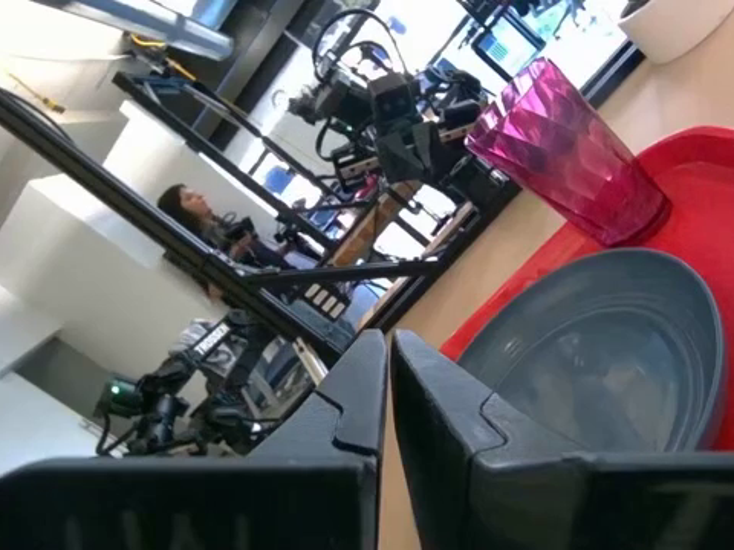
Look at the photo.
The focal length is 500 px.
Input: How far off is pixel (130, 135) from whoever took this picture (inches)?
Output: 189.1 inches.
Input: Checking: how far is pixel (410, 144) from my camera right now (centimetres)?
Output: 56.7 centimetres.
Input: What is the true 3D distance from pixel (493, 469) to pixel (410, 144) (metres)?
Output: 0.540 metres.
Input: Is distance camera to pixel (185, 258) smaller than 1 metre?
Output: Yep.
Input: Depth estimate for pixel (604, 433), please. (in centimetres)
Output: 29.7 centimetres.
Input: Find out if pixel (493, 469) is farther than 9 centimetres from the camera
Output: Nope.
